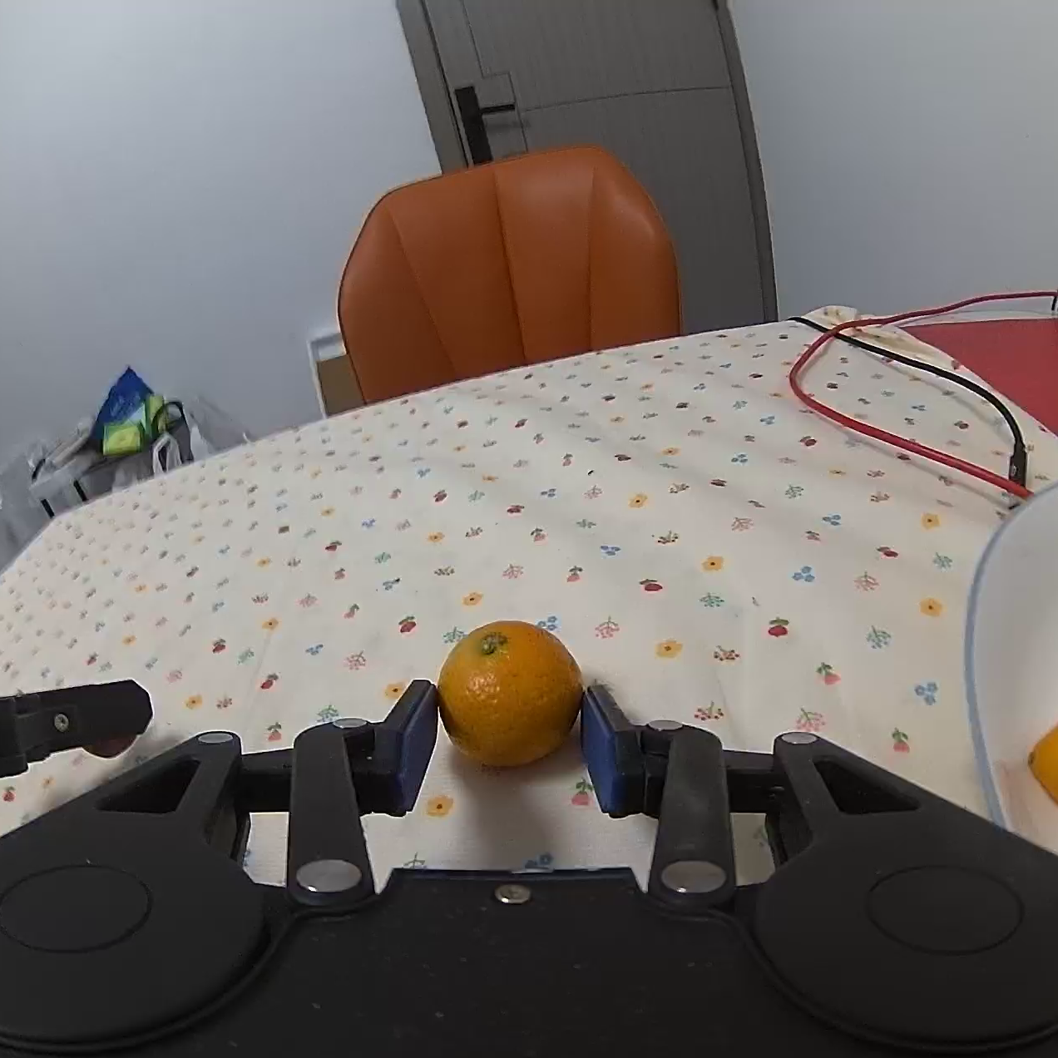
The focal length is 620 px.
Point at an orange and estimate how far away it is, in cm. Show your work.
Location: (510, 693)
Edge pixels: (490, 623), (532, 763)
Span in the image = √((532 - 490)² + (763 - 623)²) = 146 px
Actual span ≈ 3.9 cm
Depth = focal length × actual span / span in the image = 620 × 3.9 / 146 = 16.6 cm
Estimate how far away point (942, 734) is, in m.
0.134
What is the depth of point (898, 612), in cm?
17.1
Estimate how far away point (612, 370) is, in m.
0.392
